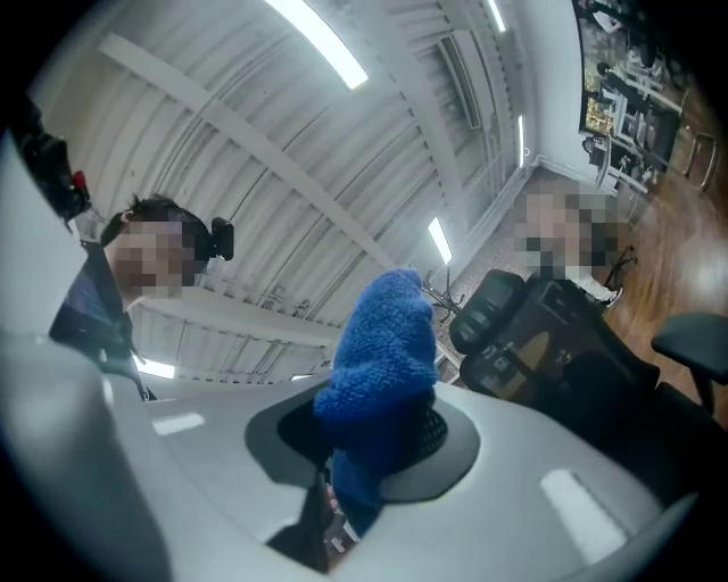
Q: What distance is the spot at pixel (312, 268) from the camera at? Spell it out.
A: Seven feet
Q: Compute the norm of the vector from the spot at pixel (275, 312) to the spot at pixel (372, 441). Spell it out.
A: Eight feet
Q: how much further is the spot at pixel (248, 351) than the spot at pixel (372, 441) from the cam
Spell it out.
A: Seven feet
